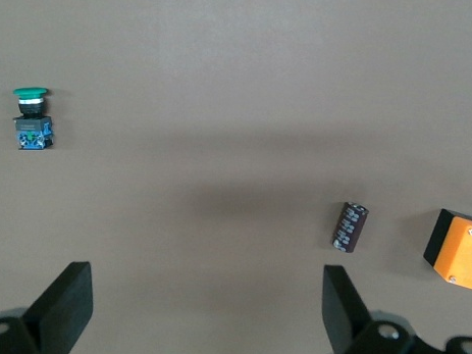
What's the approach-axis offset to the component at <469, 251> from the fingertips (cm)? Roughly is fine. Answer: 31 centimeters.
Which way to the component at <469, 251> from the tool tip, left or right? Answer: Right.
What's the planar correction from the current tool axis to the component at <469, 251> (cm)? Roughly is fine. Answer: 30 centimeters to the right, 13 centimeters down.
